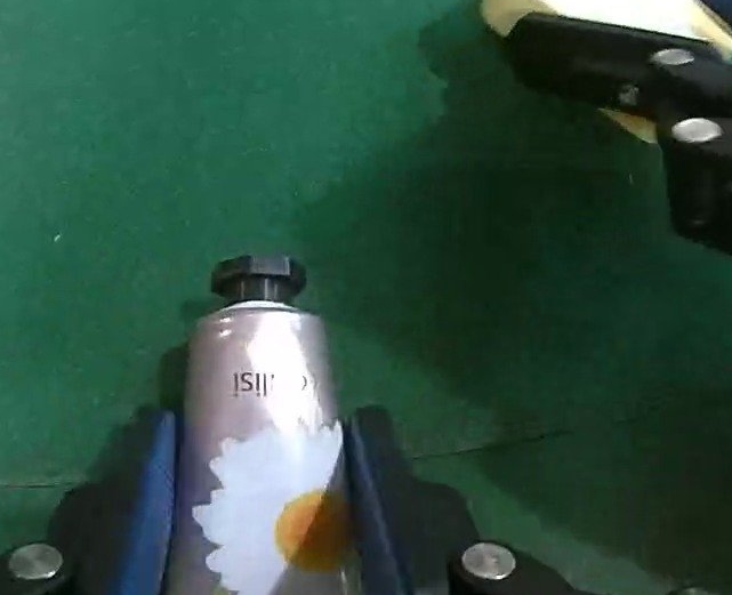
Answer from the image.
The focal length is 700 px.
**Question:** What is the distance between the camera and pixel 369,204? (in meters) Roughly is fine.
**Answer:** 0.16 m

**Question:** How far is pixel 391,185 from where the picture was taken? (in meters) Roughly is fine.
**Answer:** 0.16 m

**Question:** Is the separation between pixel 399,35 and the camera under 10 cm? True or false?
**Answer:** false

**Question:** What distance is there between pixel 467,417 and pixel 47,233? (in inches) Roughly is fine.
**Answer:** 4 in

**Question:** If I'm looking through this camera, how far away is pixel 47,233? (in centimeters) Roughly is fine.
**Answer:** 14 cm

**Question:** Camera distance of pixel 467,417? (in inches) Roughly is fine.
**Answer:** 6 in

